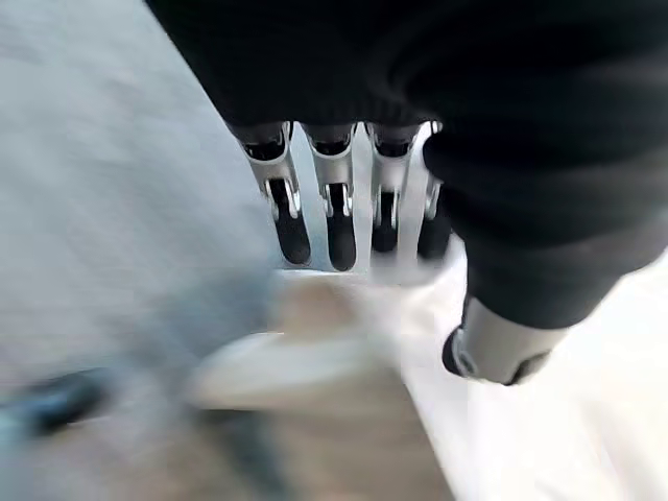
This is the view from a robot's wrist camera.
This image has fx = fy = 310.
Quick one: depth of the surface at 268,67 in centimeters? -> about 7.4 centimeters
Is the surface at 507,350 farther from the camera than the surface at 591,302, or is it the other way around? -> the surface at 507,350
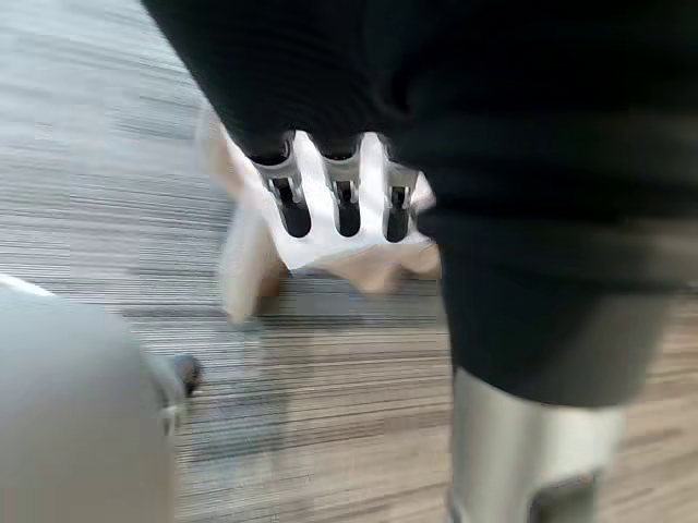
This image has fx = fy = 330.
Quick one: depth of the surface at 460,184 in centimeters? -> about 6.2 centimeters
Is the surface at 159,206 farther from the camera than the surface at 218,105, or is it the other way around? -> the surface at 159,206
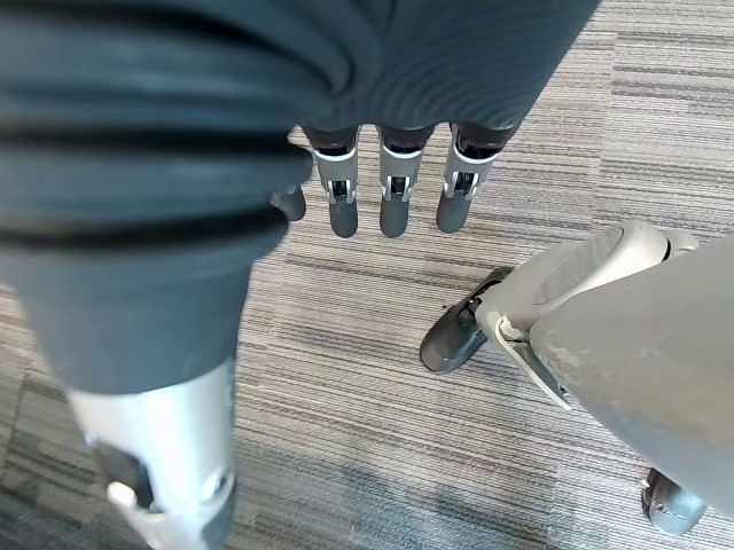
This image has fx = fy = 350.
Quick one: depth of the surface at 475,257 in centimeters? -> about 52.1 centimeters
Is the surface at 479,383 farther from the camera than the surface at 520,100, or is it the other way around? -> the surface at 479,383
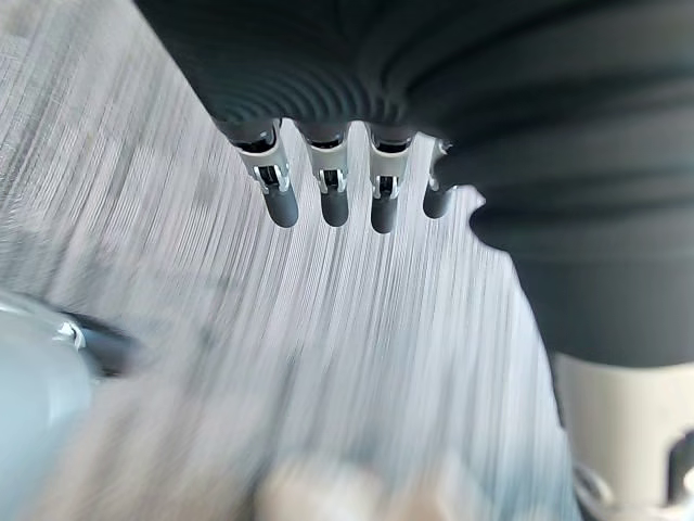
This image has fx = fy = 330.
Quick one: depth of the surface at 444,343 in centimeters? -> about 72.0 centimeters
Is the surface at 326,237 farther from the camera than the surface at 398,75, or is it the other way around? -> the surface at 326,237
